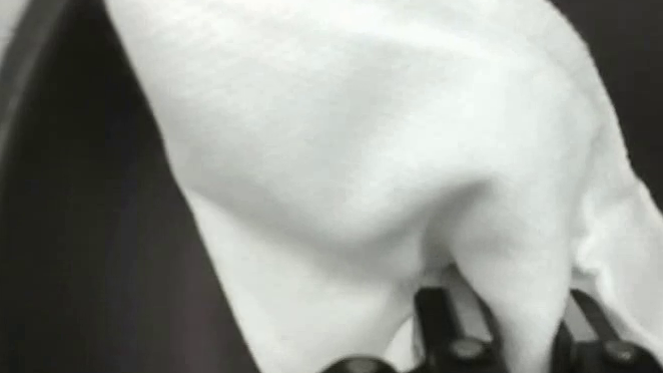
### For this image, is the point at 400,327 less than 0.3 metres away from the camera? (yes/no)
Yes

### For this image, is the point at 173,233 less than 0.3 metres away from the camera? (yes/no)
Yes

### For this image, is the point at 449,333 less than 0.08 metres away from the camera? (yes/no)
No

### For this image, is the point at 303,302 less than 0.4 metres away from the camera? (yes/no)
Yes

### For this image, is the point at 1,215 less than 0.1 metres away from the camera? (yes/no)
No

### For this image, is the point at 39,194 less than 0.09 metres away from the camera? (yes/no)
No

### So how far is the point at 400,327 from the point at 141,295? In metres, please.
0.100 metres

